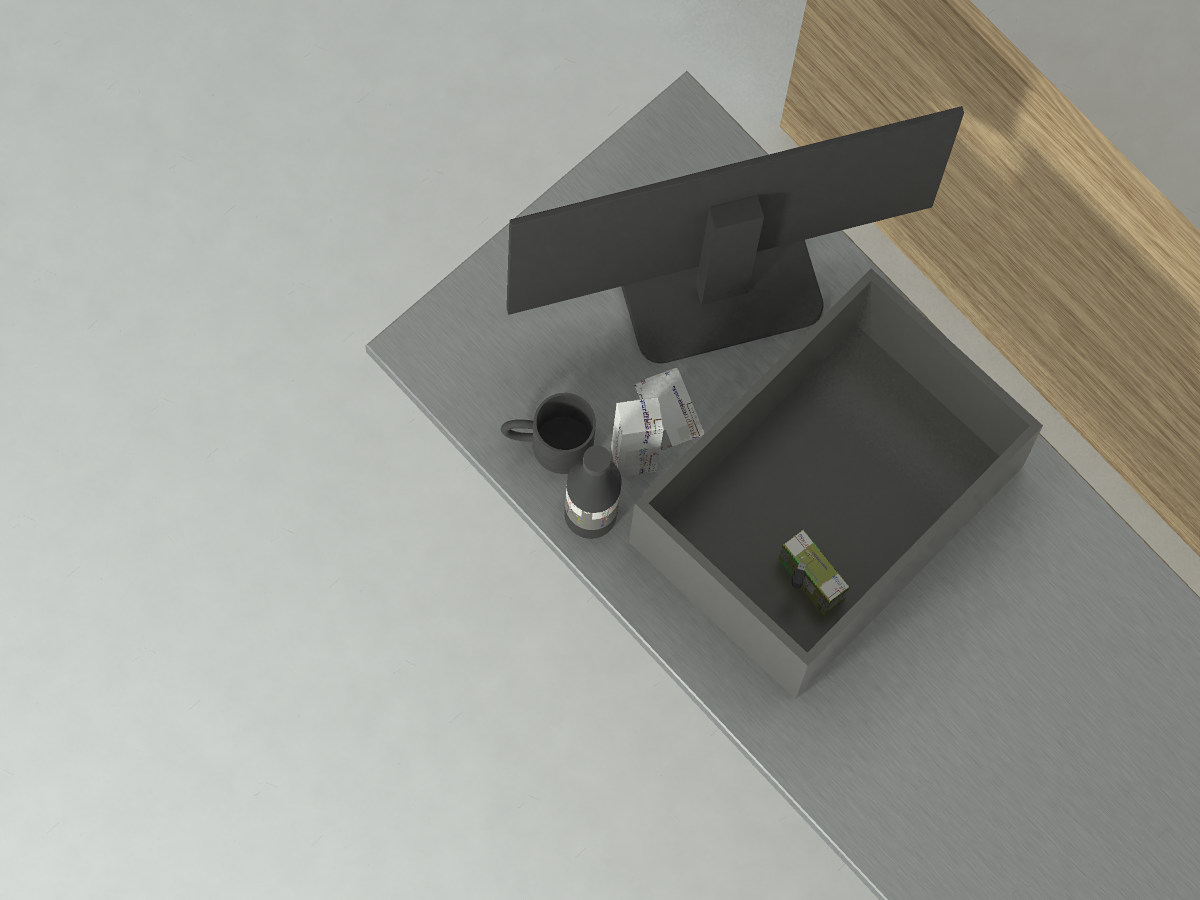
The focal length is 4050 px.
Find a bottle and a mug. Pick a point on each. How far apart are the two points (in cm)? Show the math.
Bottle: pixel (592, 494), depth ≈ 444.2 cm
Mug: pixel (557, 431), depth ≈ 462.4 cm
Offset in the image plane ≈ 8.1 cm
Depth offset = 462.4 - 444.2 = 18.2 cm
Straight-line distance = sqrt(offset in the image plane^2 + depth offset^2) = sqrt(8.1^2 + 18.2^2) = 19.9 cm
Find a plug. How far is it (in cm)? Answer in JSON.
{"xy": [799, 576], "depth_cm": 449.8}
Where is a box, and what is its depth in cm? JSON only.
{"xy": [637, 436], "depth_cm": 446.0}
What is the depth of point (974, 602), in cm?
459.0
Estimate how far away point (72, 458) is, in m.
5.236
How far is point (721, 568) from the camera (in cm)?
458.8
